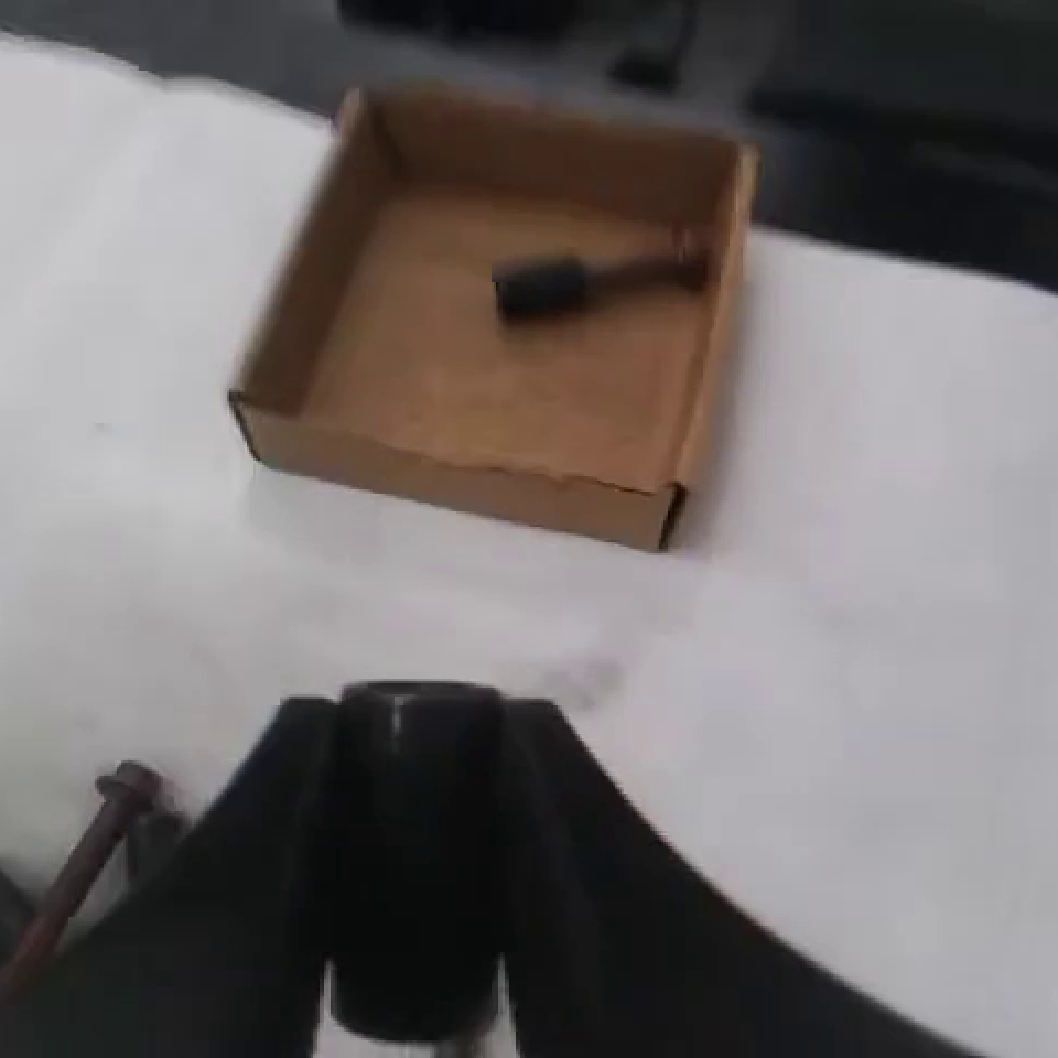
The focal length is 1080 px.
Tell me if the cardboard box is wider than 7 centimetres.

yes

